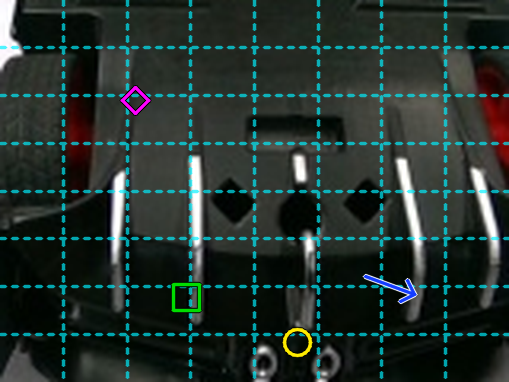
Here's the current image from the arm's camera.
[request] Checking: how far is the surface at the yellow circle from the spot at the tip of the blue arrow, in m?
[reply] About 0.014 meters
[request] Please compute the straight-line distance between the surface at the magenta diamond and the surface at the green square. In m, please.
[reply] About 0.020 meters
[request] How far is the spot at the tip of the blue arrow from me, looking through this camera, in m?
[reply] About 0.067 meters
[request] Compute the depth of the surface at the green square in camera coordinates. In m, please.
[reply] About 0.066 meters
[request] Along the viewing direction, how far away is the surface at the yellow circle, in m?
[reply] About 0.073 meters
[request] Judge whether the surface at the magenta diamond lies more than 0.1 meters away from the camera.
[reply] No
